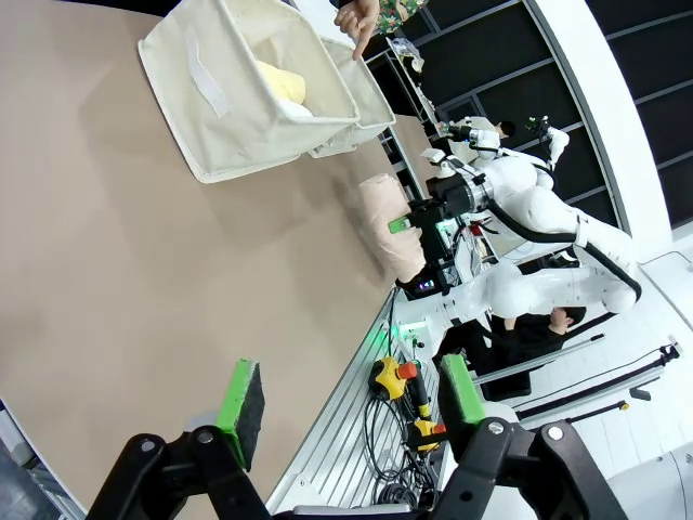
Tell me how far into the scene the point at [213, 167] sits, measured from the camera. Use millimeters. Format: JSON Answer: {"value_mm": 425}
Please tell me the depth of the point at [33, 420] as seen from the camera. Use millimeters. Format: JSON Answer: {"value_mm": 187}
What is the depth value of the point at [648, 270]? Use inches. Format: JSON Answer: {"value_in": 148.9}
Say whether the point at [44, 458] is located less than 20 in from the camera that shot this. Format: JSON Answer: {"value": true}
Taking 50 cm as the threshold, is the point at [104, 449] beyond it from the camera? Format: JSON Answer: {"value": false}
